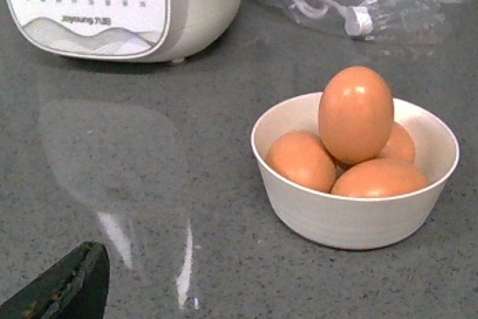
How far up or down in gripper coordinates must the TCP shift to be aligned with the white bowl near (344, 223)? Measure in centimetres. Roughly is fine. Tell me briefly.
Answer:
You'd move 11 centimetres down.
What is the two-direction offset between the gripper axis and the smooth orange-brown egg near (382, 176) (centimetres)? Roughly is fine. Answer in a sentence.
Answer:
It's 5 centimetres right and 9 centimetres down in the gripper's frame.
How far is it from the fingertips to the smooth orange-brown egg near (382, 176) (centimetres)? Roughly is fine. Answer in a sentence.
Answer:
The gap between the jaw tips and the smooth orange-brown egg near (382, 176) is about 20 centimetres.
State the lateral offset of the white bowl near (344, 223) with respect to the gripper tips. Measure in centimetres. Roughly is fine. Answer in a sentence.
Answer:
The off-center distance of the white bowl near (344, 223) from the gripper centerline is 3 centimetres right.
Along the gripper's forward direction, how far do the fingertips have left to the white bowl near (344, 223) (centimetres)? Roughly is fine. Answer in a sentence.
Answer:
The forward distance from the fingertips along the gripper's axis to the white bowl near (344, 223) is 15 centimetres.
